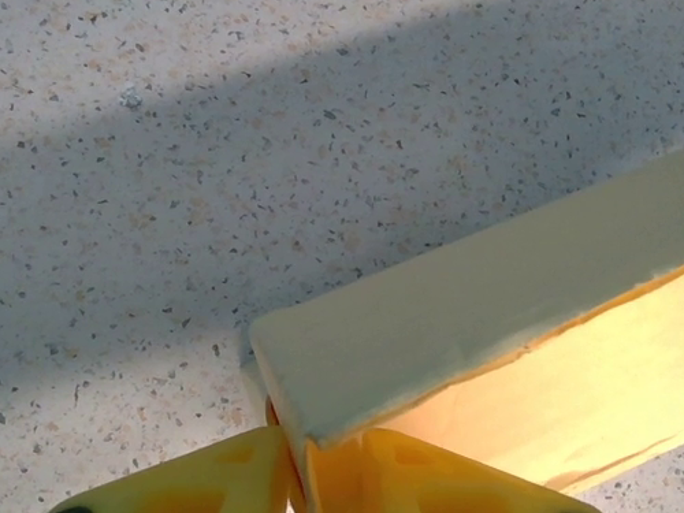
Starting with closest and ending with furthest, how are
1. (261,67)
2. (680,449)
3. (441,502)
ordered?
(441,502), (261,67), (680,449)

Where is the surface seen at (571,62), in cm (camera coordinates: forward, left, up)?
(23.1, -9.8, 8.3)

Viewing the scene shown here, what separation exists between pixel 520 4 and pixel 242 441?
21.9cm

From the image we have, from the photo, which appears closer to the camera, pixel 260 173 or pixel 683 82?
pixel 260 173

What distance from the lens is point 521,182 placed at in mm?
220

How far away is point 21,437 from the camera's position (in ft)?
0.553

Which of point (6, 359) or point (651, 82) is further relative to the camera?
point (651, 82)

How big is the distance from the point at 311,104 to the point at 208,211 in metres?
0.057

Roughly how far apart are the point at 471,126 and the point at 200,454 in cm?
17.8

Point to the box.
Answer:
(523, 330)

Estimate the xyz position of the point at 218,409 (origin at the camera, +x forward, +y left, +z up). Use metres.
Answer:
(0.184, 0.043, -0.054)

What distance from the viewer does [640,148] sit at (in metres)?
0.235

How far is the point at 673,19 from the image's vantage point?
9.68 inches

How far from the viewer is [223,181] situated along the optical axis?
19.2cm

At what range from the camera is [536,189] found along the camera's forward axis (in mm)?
222

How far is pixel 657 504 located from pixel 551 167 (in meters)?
0.144

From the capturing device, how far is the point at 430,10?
21.8cm

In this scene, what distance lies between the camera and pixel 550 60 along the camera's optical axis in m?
0.229
